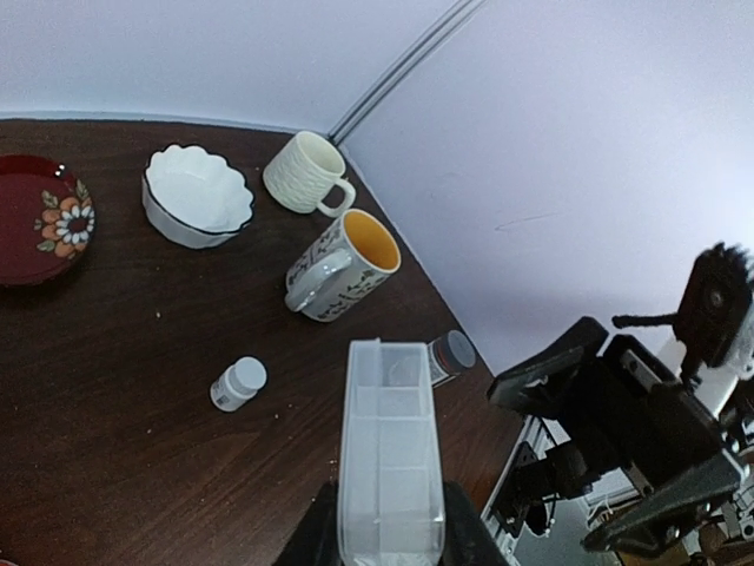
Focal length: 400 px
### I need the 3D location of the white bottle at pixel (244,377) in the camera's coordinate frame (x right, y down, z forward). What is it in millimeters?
(-116, 67, 303)

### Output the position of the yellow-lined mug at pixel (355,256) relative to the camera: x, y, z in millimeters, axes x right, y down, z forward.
(-33, -39, 405)

